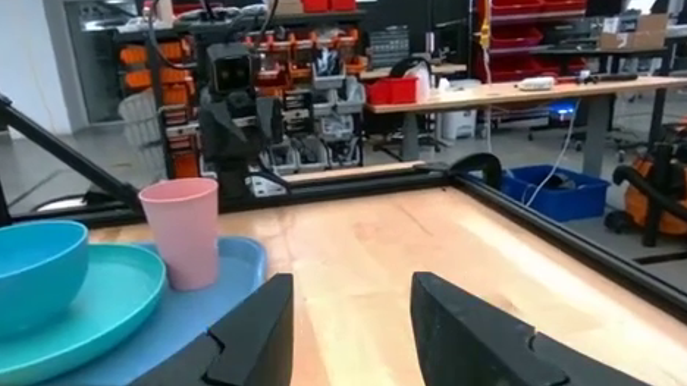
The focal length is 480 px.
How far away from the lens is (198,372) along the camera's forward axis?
0.195 ft

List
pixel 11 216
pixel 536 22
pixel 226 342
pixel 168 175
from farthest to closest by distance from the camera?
pixel 536 22 → pixel 168 175 → pixel 11 216 → pixel 226 342

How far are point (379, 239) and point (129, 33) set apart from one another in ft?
8.16

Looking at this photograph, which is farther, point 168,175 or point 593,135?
point 593,135

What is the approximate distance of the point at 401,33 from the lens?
14.816 feet

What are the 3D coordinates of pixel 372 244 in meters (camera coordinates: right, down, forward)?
(0.034, 0.066, 0.604)

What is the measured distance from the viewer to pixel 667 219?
2478 millimetres

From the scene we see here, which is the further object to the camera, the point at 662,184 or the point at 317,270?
the point at 662,184

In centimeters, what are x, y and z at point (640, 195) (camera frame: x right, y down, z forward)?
(151.9, 1.8, 255.2)

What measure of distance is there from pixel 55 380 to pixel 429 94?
247.0 cm

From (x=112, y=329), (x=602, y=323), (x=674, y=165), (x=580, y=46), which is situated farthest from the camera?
(x=580, y=46)

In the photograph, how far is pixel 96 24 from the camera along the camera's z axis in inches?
191.32

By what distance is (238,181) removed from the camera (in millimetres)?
738

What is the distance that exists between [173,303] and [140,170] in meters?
2.67

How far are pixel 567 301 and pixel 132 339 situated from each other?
0.41 metres

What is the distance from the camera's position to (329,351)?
1.303 ft

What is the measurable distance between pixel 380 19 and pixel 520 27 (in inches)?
52.10

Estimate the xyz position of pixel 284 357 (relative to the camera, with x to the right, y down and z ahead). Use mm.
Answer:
(-11, 30, 85)

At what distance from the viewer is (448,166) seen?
830 millimetres

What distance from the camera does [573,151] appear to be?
3653mm

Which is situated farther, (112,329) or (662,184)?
(662,184)

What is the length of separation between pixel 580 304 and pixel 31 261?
0.55 metres

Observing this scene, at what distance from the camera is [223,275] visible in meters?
0.53
